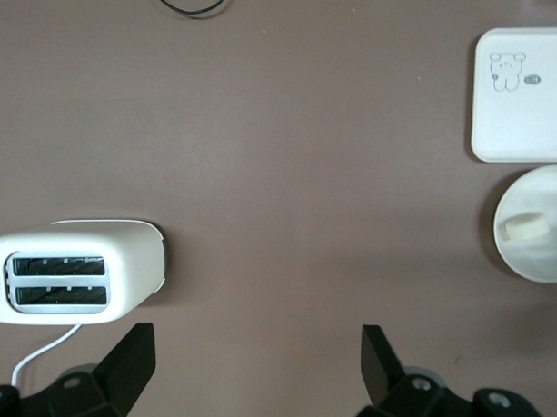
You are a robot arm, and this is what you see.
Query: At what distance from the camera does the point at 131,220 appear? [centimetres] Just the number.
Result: 63.3
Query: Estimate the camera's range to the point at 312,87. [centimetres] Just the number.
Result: 61.0
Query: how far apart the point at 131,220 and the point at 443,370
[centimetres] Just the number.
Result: 63.8
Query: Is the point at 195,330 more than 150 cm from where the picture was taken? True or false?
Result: false
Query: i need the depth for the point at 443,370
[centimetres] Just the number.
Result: 64.6
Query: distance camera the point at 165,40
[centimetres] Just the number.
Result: 60.9
